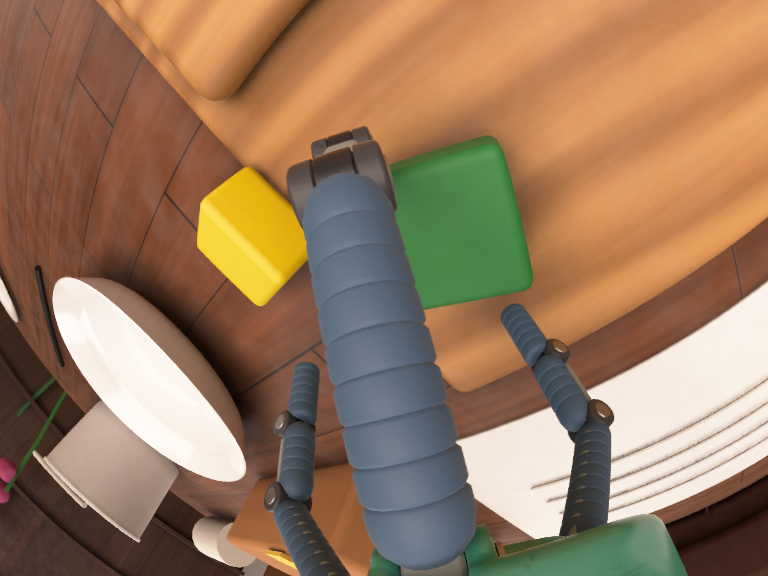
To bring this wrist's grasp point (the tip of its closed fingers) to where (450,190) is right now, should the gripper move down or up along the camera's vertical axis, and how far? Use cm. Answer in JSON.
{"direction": "up", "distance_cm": 4.3}

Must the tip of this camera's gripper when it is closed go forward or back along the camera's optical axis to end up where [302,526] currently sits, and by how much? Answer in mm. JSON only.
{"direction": "back", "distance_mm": 68}

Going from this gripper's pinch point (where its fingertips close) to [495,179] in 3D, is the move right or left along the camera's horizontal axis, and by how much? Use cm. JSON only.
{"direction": "right", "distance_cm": 4.1}

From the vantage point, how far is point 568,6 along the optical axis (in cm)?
11.4

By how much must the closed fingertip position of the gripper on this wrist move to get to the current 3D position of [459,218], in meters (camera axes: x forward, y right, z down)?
(-0.031, 0.028, -0.032)

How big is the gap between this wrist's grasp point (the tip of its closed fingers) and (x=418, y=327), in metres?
0.13

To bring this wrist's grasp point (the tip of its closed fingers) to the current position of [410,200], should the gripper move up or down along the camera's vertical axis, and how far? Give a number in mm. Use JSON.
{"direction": "up", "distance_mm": 40}

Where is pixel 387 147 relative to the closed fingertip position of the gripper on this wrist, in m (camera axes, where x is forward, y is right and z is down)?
(0.003, -0.003, -0.079)

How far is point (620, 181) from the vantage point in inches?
6.00

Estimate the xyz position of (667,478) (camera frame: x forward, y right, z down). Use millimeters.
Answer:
(292, 365, 245)

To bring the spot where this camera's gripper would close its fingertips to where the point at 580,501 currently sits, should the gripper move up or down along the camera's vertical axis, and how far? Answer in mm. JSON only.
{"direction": "down", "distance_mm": 66}

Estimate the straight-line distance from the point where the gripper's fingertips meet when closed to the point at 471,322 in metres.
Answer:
0.07

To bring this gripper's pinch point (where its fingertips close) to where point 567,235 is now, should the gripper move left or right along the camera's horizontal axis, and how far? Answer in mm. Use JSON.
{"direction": "right", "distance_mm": 100}

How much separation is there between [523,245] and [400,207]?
5.7 cm

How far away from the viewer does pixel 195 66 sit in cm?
14.9

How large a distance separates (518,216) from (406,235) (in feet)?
0.17

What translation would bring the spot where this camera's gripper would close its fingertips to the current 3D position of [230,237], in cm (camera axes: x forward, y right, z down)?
(0.9, -9.3, -3.1)

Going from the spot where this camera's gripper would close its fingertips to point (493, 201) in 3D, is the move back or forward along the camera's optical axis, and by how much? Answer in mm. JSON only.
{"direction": "back", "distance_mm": 39}

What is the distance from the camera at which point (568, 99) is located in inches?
5.52

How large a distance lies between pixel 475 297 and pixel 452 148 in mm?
71
